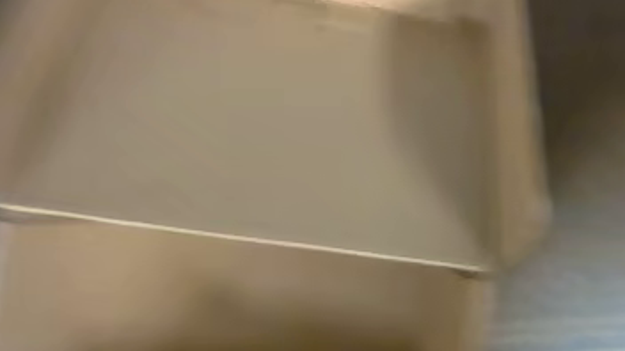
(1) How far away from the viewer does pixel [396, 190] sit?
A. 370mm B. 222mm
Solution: B
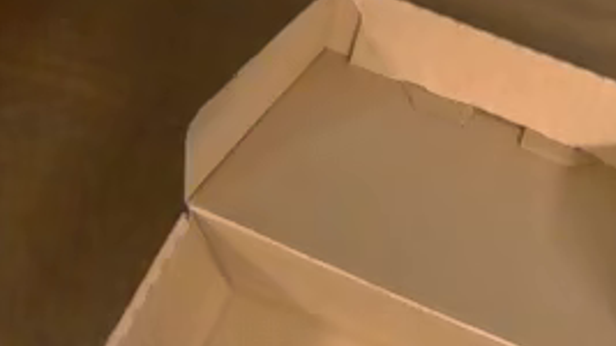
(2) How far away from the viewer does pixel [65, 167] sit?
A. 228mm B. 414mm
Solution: B
